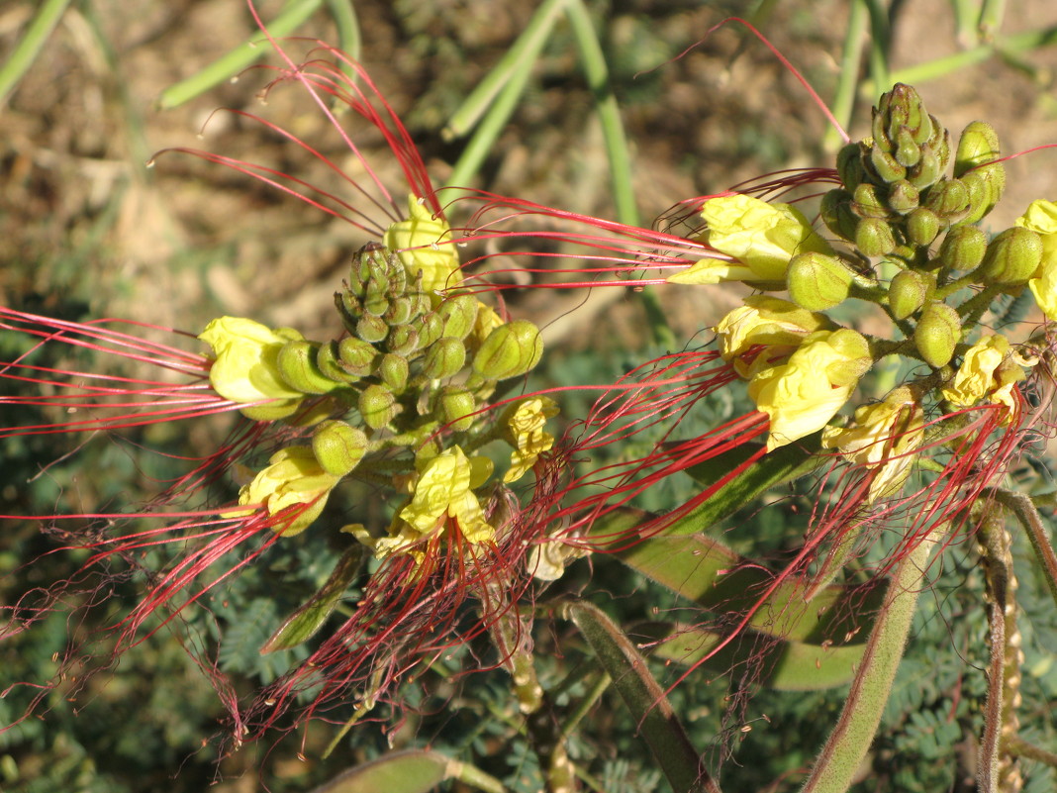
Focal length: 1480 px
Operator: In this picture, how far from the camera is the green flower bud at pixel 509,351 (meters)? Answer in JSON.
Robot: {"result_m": 0.321}
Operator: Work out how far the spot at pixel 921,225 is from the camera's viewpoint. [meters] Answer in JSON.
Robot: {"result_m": 0.296}
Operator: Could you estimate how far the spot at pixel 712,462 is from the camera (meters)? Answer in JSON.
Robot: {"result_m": 0.325}
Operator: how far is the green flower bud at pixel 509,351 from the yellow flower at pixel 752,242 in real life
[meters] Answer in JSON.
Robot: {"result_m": 0.057}
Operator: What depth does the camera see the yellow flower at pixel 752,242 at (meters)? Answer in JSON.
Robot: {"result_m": 0.315}
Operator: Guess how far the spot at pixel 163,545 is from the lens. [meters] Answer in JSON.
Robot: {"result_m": 0.395}
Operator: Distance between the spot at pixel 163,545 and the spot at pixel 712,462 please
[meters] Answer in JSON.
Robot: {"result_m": 0.156}
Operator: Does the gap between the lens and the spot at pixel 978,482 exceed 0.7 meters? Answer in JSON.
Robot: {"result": false}
